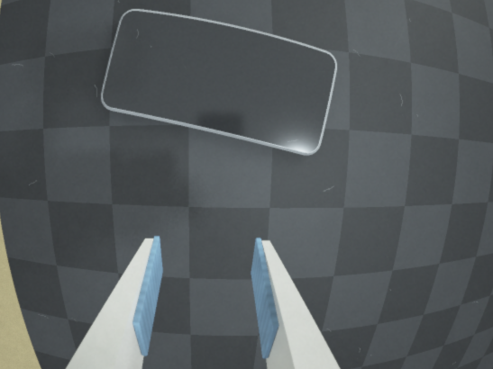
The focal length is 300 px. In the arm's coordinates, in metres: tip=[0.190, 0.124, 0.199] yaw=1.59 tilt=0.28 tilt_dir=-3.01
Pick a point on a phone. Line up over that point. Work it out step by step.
Phone: pixel (220, 79)
Spot straight below the gripper: (214, 182)
Gap right in the picture ~ 0.002 m
Gap up in the picture ~ 0.065 m
Picture right, in the arm's axes = (cos(yaw), sin(yaw)) = (cos(1.59), sin(1.59)) = (-0.019, 1.000)
Picture up, in the arm's axes = (-sin(yaw), cos(yaw)) = (-1.000, -0.019)
Move = gap right * picture right + gap up * picture up = 0.002 * (-0.019, 1.000) + 0.065 * (-1.000, -0.019) = (-0.065, 0.001) m
Target = tip + move = (0.190, 0.124) + (-0.065, 0.001) = (0.125, 0.125) m
Length of the move = sqrt((-0.065)**2 + 0.001**2) = 0.065 m
Lined up to begin with (within 0.02 m)? 0.065 >= 0.02, so no
